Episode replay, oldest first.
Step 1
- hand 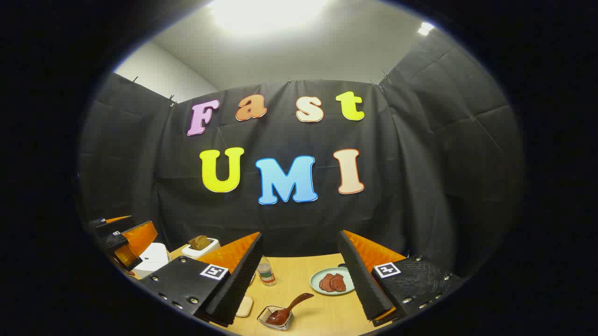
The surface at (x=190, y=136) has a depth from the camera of 0.83 m.
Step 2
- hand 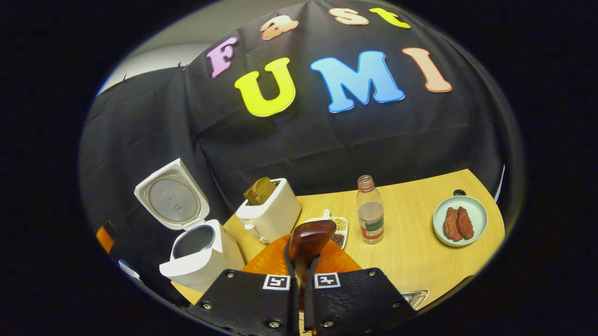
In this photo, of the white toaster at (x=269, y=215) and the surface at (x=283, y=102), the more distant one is the surface at (x=283, y=102).
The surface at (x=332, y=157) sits 0.68 m from the camera.
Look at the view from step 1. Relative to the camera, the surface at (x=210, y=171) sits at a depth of 0.85 m.
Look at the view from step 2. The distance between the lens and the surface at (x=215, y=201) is 0.89 m.
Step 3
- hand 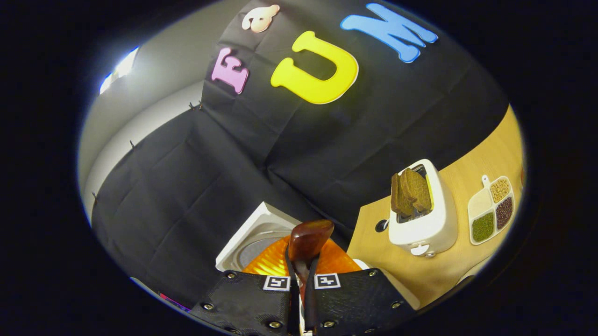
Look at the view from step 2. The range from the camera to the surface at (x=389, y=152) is 0.59 m.
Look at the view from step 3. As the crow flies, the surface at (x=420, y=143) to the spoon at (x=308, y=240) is 0.56 m.
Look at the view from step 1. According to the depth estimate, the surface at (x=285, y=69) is 1.92 m from the camera.
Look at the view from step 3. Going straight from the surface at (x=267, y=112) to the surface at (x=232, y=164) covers 0.38 m.
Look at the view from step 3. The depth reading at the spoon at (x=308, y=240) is 0.09 m.
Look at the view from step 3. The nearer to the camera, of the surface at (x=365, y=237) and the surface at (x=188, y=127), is the surface at (x=365, y=237).
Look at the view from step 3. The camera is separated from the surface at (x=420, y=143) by 0.41 m.
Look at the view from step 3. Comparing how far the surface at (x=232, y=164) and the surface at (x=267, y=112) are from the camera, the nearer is the surface at (x=267, y=112).
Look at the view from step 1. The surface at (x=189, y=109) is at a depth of 0.82 m.
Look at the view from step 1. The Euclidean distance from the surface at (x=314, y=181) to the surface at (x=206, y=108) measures 0.99 m.
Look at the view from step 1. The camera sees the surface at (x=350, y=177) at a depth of 0.83 m.
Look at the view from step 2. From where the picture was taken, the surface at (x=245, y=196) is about 0.45 m away.
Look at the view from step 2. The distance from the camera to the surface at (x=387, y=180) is 0.64 m.
